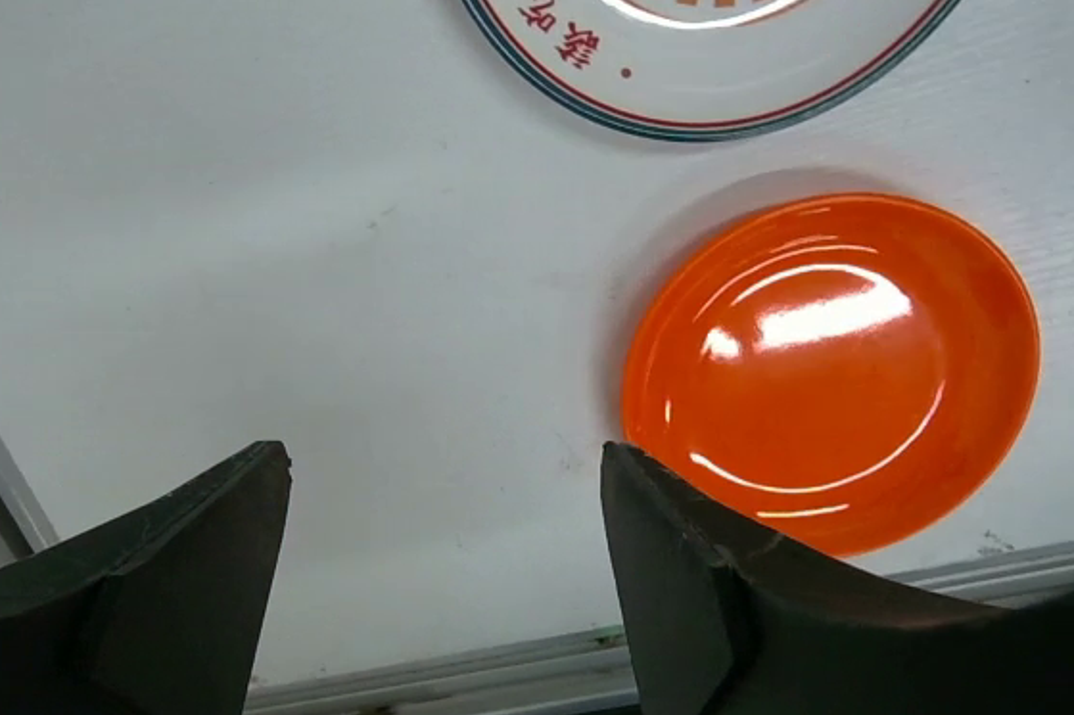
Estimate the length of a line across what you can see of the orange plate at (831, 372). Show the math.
True size ≈ 14.6 cm
Edges: (685, 265), (1000, 459)
Apparent size = √((1000 - 685)² + (459 - 265)²) = 370 px
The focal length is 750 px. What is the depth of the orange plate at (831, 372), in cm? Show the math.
Distance from the camera = focal length × true size / apparent size = 750 × 14.6 / 370 = 29.6 cm
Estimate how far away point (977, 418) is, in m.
0.287
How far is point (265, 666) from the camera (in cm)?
37.7
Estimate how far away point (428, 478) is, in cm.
32.7
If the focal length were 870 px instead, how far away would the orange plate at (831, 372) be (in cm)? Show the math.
Distance from the camera = focal length × true size / apparent size = 870 × 14.6 / 370 = 34.3 cm
